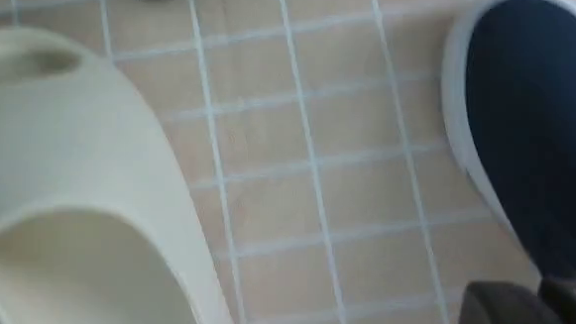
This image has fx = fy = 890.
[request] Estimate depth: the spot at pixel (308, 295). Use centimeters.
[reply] approx. 44.7 cm
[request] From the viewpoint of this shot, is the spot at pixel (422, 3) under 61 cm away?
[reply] yes
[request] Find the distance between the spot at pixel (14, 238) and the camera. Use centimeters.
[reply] approx. 42.1 cm
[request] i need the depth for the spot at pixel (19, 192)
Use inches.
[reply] approx. 14.4 in
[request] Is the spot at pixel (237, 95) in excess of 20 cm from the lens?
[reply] yes
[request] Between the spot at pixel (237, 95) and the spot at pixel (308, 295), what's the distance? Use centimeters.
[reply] approx. 10.9 cm
